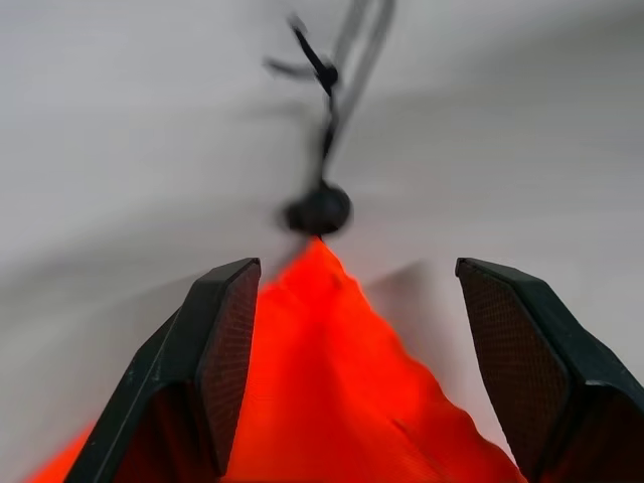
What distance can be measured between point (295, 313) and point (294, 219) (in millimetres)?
32

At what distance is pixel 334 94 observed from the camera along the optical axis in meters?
0.137

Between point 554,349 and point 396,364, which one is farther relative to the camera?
point 396,364

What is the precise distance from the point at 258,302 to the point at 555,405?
0.238 ft

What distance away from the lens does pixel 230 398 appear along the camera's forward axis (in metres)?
0.071

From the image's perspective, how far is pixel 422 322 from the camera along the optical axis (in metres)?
0.104

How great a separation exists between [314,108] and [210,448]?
4.28 inches

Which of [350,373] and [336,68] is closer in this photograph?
[350,373]

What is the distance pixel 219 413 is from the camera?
0.066 m

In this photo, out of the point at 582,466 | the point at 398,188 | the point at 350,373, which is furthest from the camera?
the point at 398,188

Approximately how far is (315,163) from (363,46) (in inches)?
2.00

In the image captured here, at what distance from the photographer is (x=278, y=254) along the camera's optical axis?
118mm

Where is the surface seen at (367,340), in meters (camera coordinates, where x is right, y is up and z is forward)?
(0.012, -0.025, 0.100)

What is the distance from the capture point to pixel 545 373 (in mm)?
64

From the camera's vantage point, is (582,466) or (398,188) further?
(398,188)

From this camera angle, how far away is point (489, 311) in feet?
0.279

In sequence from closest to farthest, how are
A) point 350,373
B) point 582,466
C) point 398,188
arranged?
point 582,466 → point 350,373 → point 398,188

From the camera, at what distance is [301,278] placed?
11.4 cm

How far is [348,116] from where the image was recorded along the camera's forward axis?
0.134 meters

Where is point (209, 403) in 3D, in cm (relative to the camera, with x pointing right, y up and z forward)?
(-1.8, -2.5, 6.2)

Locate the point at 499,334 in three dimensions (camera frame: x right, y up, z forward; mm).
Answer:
(36, -18, 79)

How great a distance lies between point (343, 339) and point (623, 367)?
5.6 centimetres
